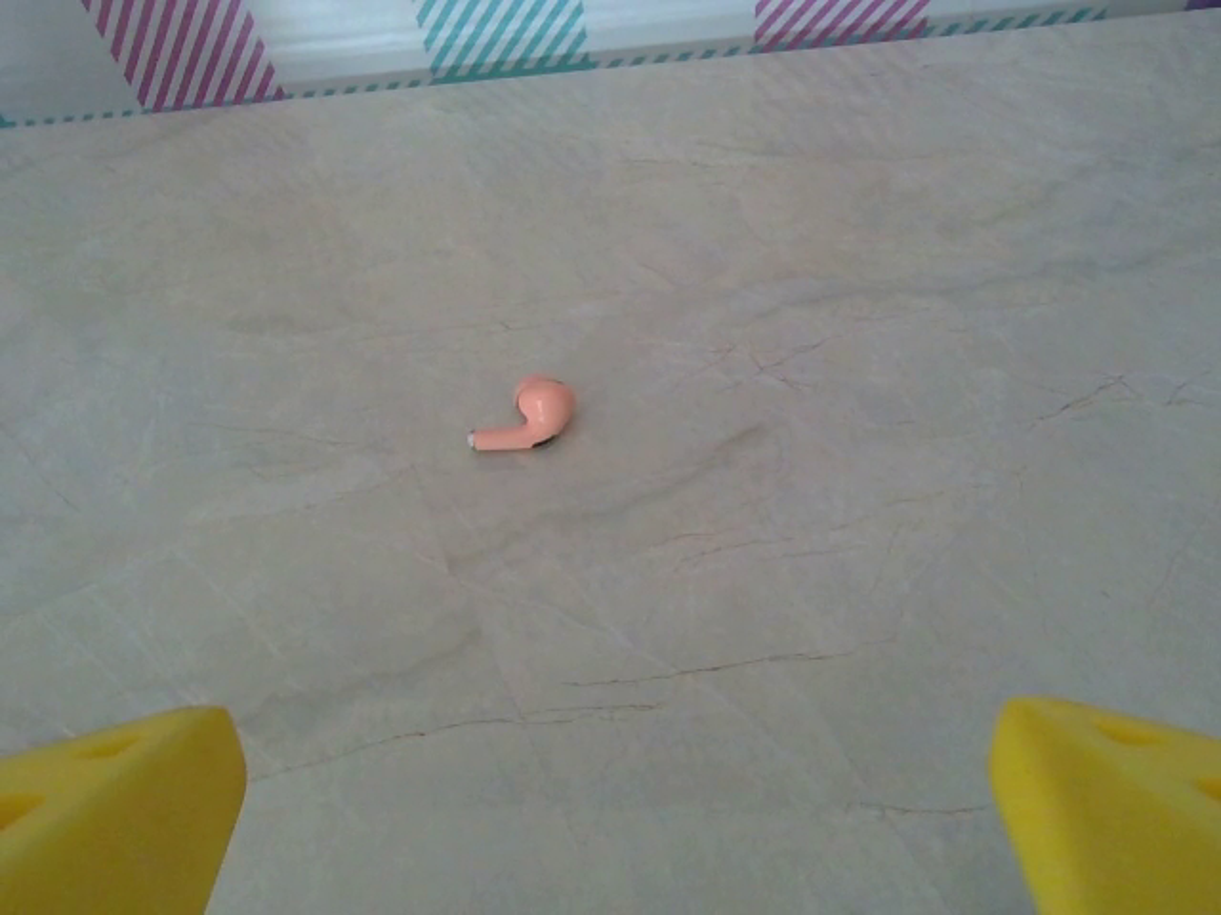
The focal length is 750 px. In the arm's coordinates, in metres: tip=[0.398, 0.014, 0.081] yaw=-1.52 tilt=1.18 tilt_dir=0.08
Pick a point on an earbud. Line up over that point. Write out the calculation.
Earbud: pixel (544, 399)
Spot straight below the gripper: (646, 876)
Gap right in the picture ~ -0.024 m
Gap up in the picture ~ 0.121 m
Picture right, in the arm's axes = (cos(yaw), sin(yaw)) = (cos(-1.52), sin(-1.52)) = (0.051, -0.999)
Picture up, in the arm's axes = (-sin(yaw), cos(yaw)) = (0.999, 0.051)
Move = gap right * picture right + gap up * picture up = -0.024 * (0.051, -0.999) + 0.121 * (0.999, 0.051) = (0.120, 0.030) m
New position = tip + move = (0.398, 0.014) + (0.120, 0.030) = (0.518, 0.044) m
Length of the move = sqrt(0.120**2 + 0.030**2) = 0.124 m
Already lined up (within 0.02 m)? 0.124 >= 0.02, so no
